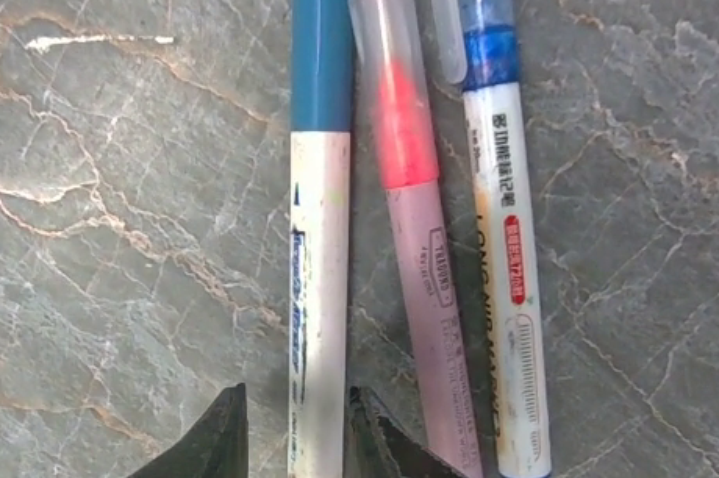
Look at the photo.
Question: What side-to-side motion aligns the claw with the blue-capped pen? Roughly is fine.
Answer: Around 5mm right.

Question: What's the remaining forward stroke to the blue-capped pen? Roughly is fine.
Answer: Looks like 18mm.

